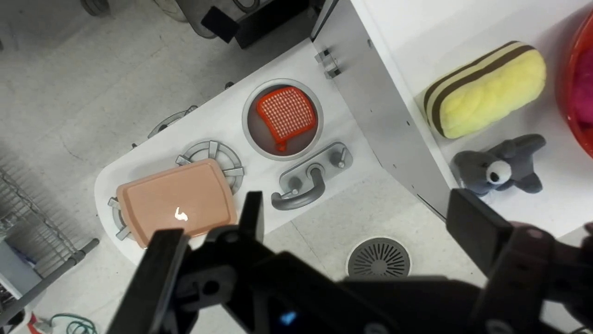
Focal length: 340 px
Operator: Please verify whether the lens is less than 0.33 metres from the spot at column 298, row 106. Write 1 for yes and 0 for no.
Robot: 0
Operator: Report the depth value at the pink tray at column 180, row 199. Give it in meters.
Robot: 0.687 metres
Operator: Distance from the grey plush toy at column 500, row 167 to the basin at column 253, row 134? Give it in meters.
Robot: 0.490 metres
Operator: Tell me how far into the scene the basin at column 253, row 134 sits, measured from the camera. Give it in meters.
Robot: 0.691 metres
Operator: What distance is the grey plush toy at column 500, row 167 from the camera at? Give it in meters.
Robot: 0.276 metres
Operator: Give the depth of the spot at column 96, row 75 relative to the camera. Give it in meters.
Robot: 1.063 metres
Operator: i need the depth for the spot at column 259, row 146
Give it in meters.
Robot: 0.689 metres
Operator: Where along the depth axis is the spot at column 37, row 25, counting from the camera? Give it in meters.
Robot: 1.024 metres
